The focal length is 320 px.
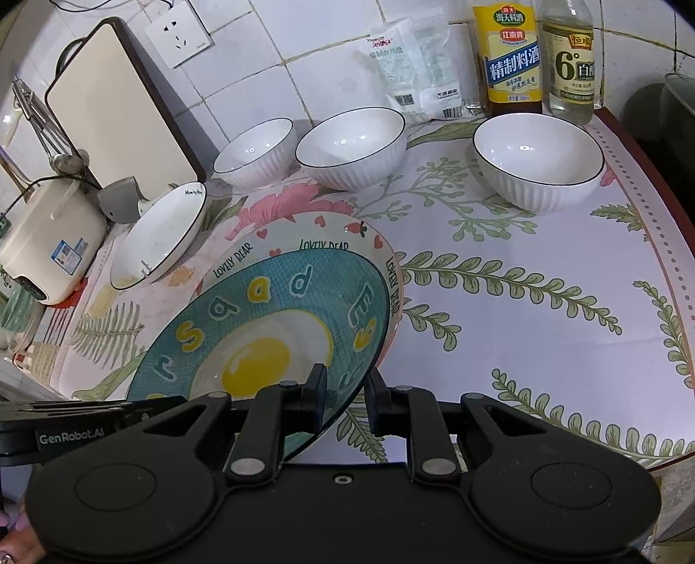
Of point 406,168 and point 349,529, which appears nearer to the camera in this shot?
point 349,529

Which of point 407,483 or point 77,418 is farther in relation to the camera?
point 77,418

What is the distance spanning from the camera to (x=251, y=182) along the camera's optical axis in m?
0.379

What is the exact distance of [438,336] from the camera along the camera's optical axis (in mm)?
222

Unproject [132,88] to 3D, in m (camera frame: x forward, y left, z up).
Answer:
(0.346, 0.332, 0.335)

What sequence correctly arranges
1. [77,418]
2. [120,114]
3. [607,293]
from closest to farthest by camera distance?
[77,418] < [607,293] < [120,114]

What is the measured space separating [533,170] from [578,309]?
145mm

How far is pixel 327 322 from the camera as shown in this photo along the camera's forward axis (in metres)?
0.208

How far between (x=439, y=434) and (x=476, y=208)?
0.254m

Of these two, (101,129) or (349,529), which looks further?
(101,129)

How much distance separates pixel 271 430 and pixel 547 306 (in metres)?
0.214

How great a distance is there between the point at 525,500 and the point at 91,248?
0.777m

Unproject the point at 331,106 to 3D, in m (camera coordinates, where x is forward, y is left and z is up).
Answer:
(0.415, 0.017, 0.288)

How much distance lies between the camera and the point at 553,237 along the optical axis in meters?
0.229

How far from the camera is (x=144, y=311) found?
37.0 centimetres

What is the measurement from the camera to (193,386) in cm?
21.3

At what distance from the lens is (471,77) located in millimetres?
322

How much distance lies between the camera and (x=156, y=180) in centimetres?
49.4

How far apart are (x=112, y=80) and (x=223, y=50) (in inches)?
7.99

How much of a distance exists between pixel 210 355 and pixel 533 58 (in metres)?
0.453

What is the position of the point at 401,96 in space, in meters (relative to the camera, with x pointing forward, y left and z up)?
(0.338, -0.073, 0.253)

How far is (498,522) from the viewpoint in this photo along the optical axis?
0.128 feet

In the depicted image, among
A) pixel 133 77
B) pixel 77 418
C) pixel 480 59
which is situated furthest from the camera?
pixel 133 77
